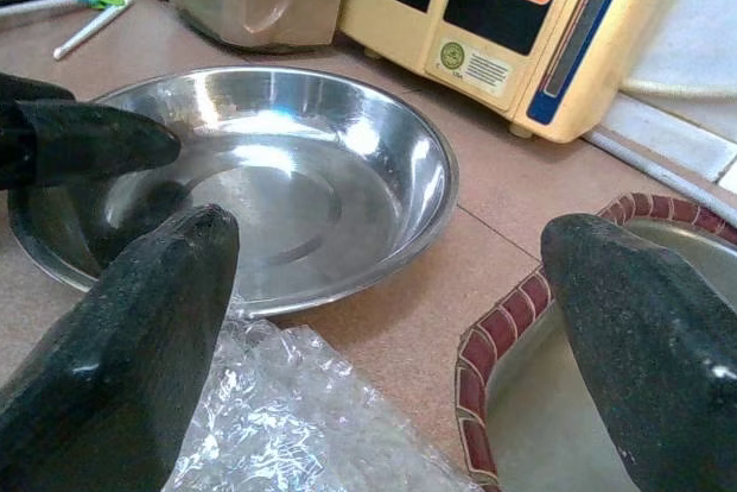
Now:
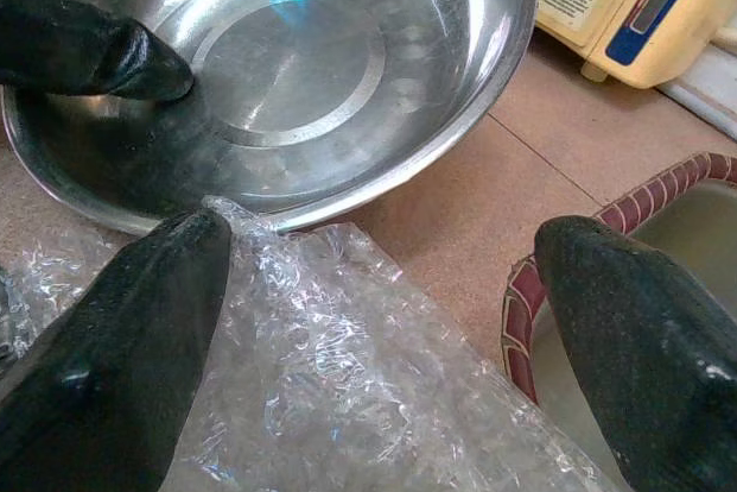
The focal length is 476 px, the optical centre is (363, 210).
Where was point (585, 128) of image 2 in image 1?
[518, 186]
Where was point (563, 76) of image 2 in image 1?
[493, 136]
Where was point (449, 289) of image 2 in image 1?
[403, 369]
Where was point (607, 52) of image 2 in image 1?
[528, 114]
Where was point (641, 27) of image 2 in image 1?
[553, 91]
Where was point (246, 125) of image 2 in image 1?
hidden
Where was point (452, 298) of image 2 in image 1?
[407, 378]
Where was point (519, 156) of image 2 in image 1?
[459, 223]
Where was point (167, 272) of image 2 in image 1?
on the gripper
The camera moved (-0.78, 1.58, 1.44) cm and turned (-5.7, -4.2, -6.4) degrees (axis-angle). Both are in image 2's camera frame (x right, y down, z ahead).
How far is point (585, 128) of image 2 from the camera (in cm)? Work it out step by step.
Same point in image 1: (518, 186)
Lens distortion: small
With the camera's turn undone = (518, 186) rotated by (5.7, 4.2, 6.4) degrees = (564, 157)
Shift in y = 157 − 128 = 29 px
Pixels from centre = 157 − 210 = -53 px
Depth = (focal length × move down − pixels from centre × move ahead) ÷ shift = (476 × 1.58 − (-53) × 1.44) ÷ 29 = (752.08 − (-76.32)) ÷ 29 = 828.4 ÷ 29 = 28.6 cm
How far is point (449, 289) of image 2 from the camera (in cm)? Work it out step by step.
Same point in image 1: (403, 369)
Lens distortion: small
With the camera's turn undone = (403, 369) rotated by (5.7, 4.2, 6.4) degrees = (422, 324)
Shift in y = 324 − 289 = 35 px
Pixels from centre = 324 − 210 = 114 px
Depth = (focal length × move down − pixels from centre × move ahead) ÷ shift = (476 × 1.58 − 114 × 1.44) ÷ 35 = (752.08 − 164.16) ÷ 35 = 587.92 ÷ 35 = 16.8 cm
